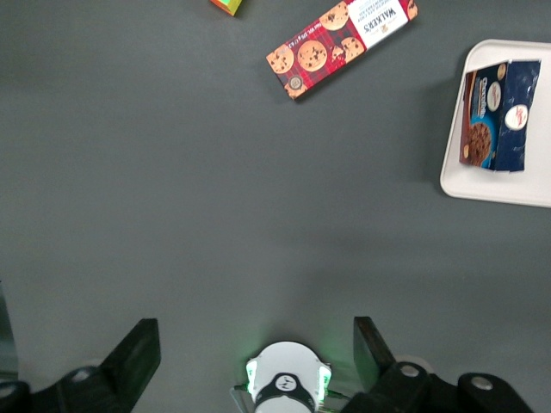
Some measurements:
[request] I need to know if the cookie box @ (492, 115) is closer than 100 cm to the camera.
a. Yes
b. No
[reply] a. Yes
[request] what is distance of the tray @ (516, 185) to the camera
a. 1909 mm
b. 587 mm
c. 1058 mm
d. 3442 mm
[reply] b. 587 mm
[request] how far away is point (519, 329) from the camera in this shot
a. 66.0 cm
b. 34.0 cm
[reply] a. 66.0 cm
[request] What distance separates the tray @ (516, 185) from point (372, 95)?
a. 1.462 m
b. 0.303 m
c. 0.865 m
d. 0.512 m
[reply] b. 0.303 m
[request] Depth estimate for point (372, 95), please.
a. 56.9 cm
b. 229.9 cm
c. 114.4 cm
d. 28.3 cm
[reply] a. 56.9 cm
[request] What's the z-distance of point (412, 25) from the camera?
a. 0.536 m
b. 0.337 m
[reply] a. 0.536 m
